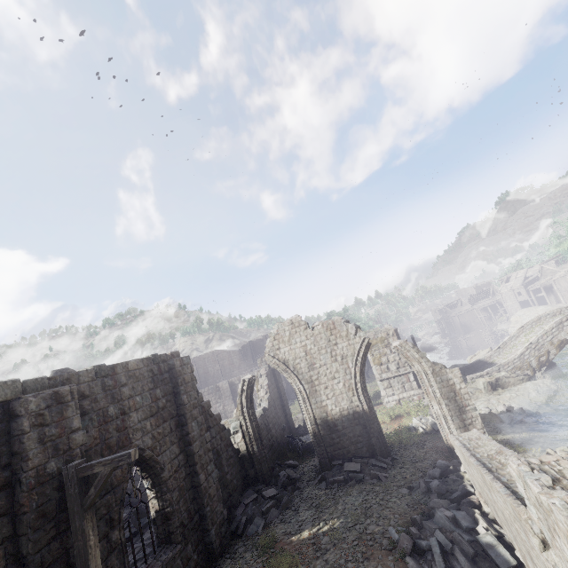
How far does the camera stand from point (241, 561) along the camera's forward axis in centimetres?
924

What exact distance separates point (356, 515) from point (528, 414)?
45.8 feet

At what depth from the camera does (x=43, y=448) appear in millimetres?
6016

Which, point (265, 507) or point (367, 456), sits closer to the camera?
point (265, 507)

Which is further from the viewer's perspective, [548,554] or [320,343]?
[320,343]

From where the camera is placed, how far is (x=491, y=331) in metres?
65.0

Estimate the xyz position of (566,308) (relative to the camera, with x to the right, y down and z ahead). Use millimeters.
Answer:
(25458, 2198, 25578)

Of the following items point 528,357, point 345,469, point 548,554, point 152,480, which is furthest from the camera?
point 528,357

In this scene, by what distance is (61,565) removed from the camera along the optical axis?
222 inches

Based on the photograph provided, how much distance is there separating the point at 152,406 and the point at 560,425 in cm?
2129

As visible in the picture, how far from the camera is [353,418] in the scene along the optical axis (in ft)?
45.2

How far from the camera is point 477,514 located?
7.34 metres

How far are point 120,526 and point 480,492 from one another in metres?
9.92

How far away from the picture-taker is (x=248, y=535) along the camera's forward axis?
10688 millimetres

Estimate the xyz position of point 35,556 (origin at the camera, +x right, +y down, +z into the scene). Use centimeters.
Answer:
(-464, 508, 531)

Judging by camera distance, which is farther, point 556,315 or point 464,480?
point 556,315

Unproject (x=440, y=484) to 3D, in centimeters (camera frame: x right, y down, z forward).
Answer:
(537, 687, 974)

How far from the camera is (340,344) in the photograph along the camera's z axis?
1439 centimetres

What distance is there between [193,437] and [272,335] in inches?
237

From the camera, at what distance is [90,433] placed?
24.4 feet

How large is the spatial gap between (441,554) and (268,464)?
948cm

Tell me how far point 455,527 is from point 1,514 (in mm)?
10079

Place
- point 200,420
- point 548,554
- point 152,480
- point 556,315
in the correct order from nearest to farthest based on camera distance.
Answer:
point 548,554 < point 152,480 < point 200,420 < point 556,315
